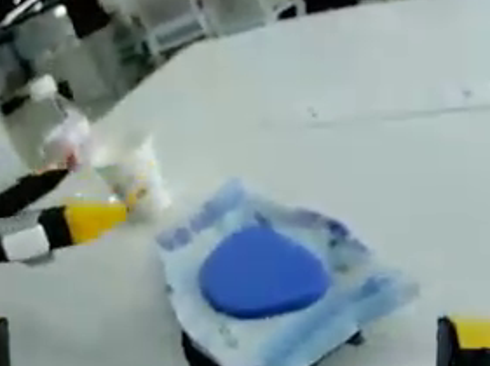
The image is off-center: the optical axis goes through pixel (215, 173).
**Question:** so where's the blue plastic tissue pack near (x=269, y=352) relative to the camera? x, y, z please, in meters, axes x right, y down, z forward.
**Answer:** (0.025, 0.098, 0.171)

**Question:** Locate the white paper cup in 3D relative to the camera. Output x, y, z in meters, where the axes are x right, y down, z forward.
**Answer:** (-0.091, -0.001, 0.356)

